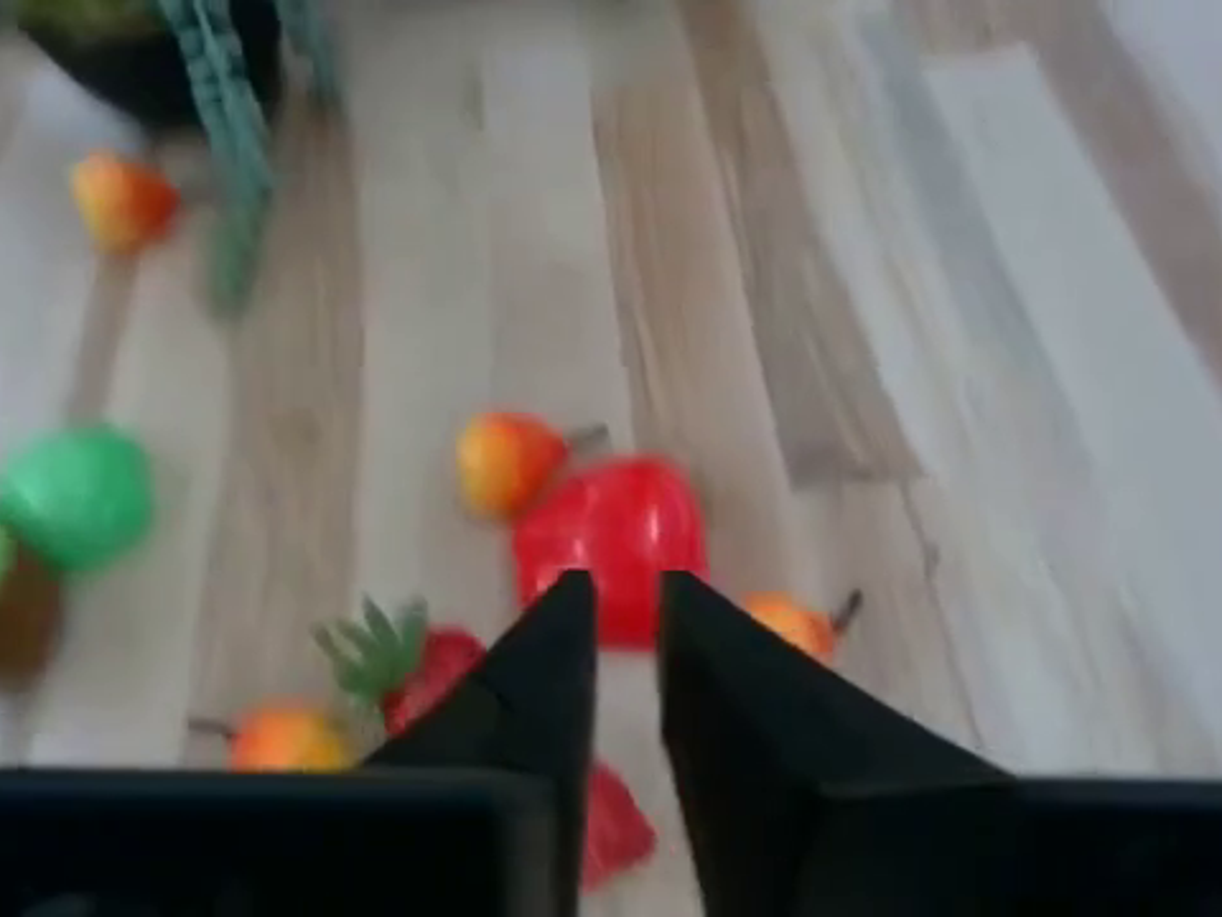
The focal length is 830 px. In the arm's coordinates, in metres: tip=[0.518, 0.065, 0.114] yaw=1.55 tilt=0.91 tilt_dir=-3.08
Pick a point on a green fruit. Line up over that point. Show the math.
Green fruit: at (75, 485)
Where the gripper would land: (637, 772)
Error right in the image ≈ -0.163 m
Error up in the image ≈ 0.079 m
Image right, in the arm's axes = (cos(yaw), sin(yaw)) = (cos(1.55), sin(1.55)) = (0.021, 1.000)
Image up, in the arm's axes = (-sin(yaw), cos(yaw)) = (-1.000, 0.021)
Move = error right · image right + error up · image up = -0.163 · (0.021, 1.000) + 0.079 · (-1.000, 0.021) = (-0.082, -0.161) m
New position = tip + move = (0.518, 0.065) + (-0.082, -0.161) = (0.436, -0.096) m
Distance to move = √((-0.082)² + (-0.161)²) = 0.181 m
Lined up before the move (within 0.02 m)? 0.181 ≥ 0.02, so no
